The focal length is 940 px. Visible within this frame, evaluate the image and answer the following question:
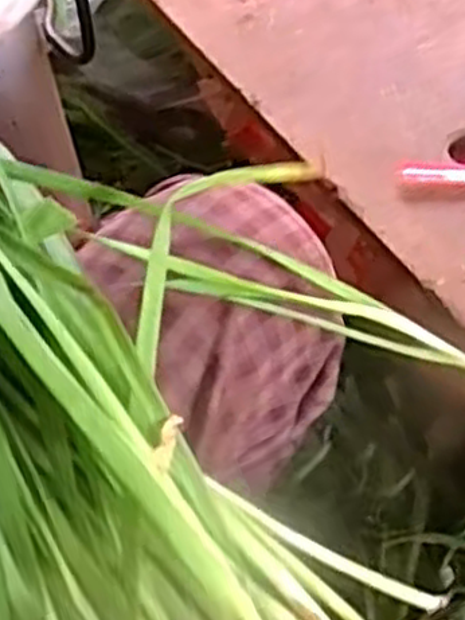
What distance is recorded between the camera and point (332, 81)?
484 mm

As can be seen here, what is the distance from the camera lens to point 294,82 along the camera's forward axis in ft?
1.590

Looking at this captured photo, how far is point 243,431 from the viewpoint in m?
0.390

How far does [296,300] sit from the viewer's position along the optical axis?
1.194 feet

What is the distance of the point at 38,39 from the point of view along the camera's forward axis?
62.7 cm

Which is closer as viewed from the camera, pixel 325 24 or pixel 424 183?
pixel 424 183

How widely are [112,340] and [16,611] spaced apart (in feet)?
0.305

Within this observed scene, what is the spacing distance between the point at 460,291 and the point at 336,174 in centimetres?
8.5

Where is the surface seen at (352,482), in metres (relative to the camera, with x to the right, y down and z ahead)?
(0.084, 0.118, 0.647)

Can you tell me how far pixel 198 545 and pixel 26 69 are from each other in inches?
17.28

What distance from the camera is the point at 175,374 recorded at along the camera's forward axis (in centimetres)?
35.8

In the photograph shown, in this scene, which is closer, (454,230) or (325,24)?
(454,230)

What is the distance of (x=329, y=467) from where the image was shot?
678 millimetres

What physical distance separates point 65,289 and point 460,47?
288 mm

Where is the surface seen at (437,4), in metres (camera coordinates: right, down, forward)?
(0.112, -0.167, 0.501)

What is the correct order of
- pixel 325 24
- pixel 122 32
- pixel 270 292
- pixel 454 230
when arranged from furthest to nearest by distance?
pixel 122 32 → pixel 325 24 → pixel 454 230 → pixel 270 292

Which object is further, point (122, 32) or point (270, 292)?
point (122, 32)

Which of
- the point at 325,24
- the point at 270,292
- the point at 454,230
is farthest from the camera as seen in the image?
the point at 325,24

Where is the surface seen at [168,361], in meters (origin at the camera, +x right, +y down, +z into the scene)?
(-0.023, 0.019, 0.355)

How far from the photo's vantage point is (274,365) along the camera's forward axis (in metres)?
0.373

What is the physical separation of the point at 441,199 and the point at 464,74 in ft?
0.261

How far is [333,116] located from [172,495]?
0.836ft

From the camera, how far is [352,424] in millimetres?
696
